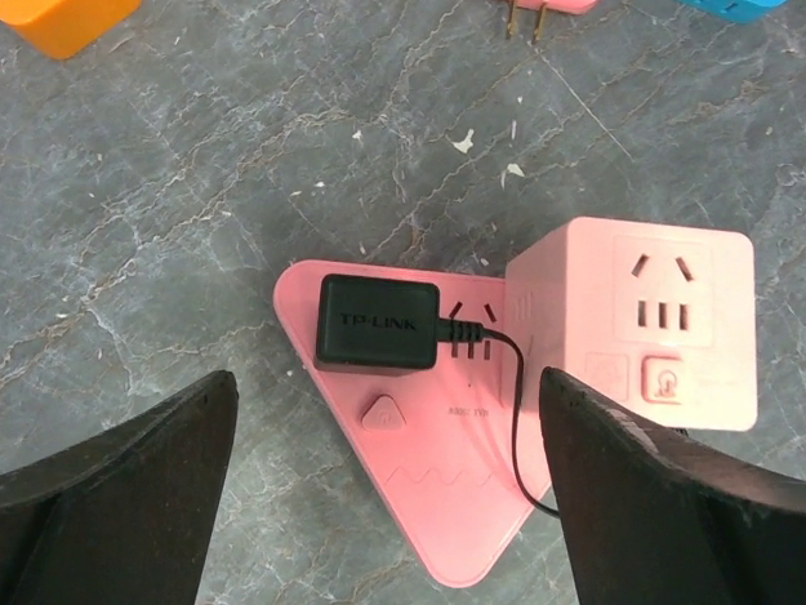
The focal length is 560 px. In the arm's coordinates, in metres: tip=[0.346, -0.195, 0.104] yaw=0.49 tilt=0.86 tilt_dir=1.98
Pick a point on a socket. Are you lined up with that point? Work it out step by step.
Socket: at (628, 290)
Where the gripper would land if lowered vertically: (383, 376)
Error right in the image ≈ 0.070 m
Error up in the image ≈ 0.024 m
Image right, in the arm's axes = (cos(yaw), sin(yaw)) = (cos(0.49), sin(0.49)) = (0.882, 0.471)
Image up, in the arm's axes = (-sin(yaw), cos(yaw)) = (-0.471, 0.882)
Move = error right × image right + error up × image up = 0.070 × (0.882, 0.471) + 0.024 × (-0.471, 0.882) = (0.050, 0.054) m
New position = tip + move = (0.346, -0.195) + (0.050, 0.054) = (0.396, -0.141) m
Distance to move = √(0.050² + 0.054²) = 0.074 m
Lined up (within 0.02 m)? 0.074 ≥ 0.02, so no
